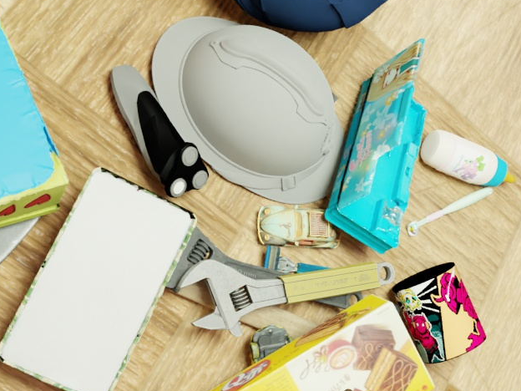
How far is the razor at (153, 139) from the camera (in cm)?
81.8
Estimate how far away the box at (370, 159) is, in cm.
89.7
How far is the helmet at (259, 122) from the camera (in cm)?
85.5
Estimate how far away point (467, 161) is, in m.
0.99
